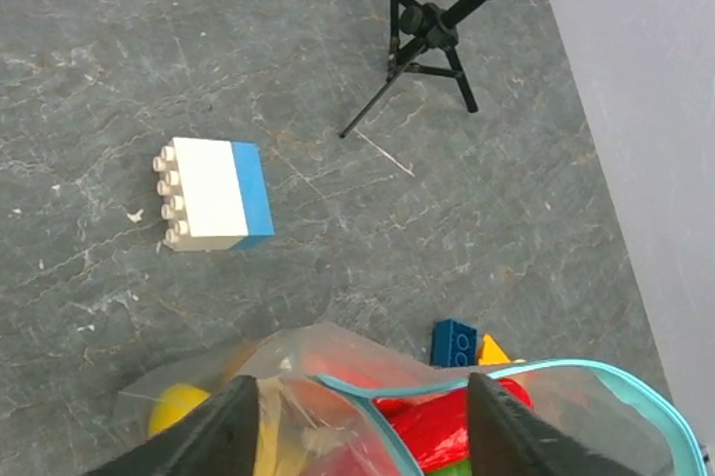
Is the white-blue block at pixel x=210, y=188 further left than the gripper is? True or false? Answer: true
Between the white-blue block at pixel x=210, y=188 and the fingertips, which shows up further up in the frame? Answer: In the frame, the white-blue block at pixel x=210, y=188 appears further up.
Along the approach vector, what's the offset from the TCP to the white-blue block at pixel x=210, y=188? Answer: Around 21.7 centimeters to go.
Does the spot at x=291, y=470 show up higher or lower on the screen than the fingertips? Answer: The spot at x=291, y=470 is lower in the image.
